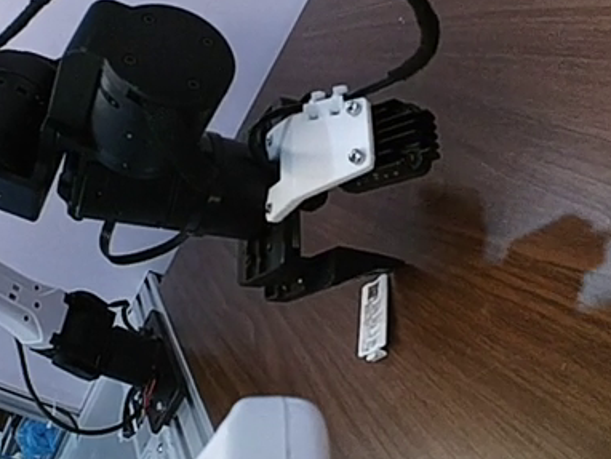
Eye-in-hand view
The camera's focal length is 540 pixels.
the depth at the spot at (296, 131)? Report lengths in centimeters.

27.3 cm.

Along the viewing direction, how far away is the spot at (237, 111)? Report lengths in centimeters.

I'd say 76.3 cm.

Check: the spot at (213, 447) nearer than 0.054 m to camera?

no

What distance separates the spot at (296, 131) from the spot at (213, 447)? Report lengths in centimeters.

I'd say 21.9 cm.

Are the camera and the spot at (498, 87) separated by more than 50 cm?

no

